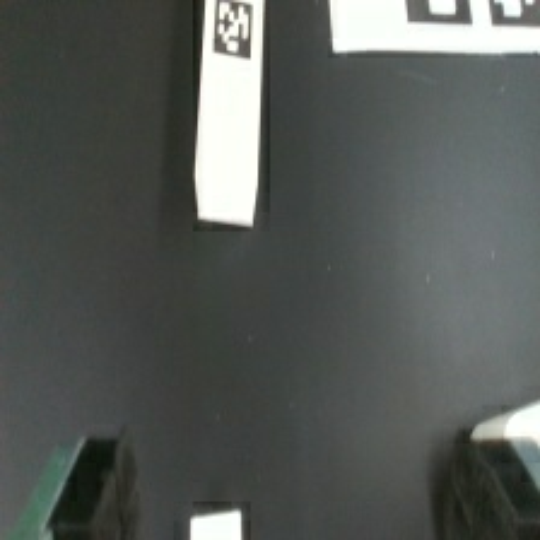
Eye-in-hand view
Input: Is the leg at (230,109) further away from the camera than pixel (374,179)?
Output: No.
